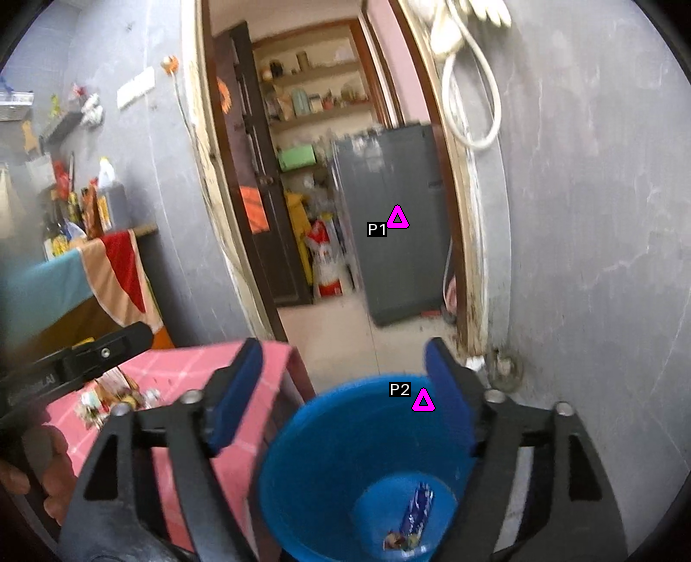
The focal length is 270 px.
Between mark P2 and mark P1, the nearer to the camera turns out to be mark P2.
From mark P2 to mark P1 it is 83.7 centimeters.
